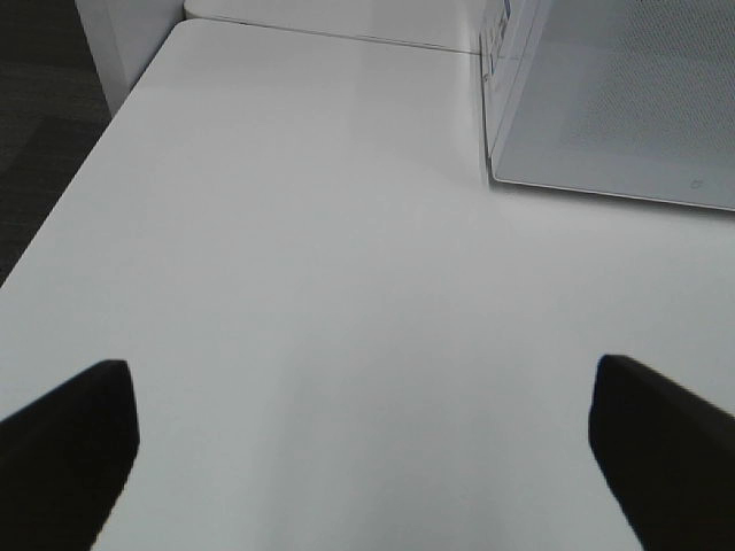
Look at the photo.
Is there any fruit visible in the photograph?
No, there is none.
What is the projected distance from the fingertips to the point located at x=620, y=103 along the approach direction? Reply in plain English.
Roughly 369 mm.
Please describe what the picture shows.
The picture shows a mostly bare, smooth white surface with part of a grey, finely textured object with a light-coloured side at the upper right, a dark area at the upper left, and two dark gripper fingers at the lower corners.
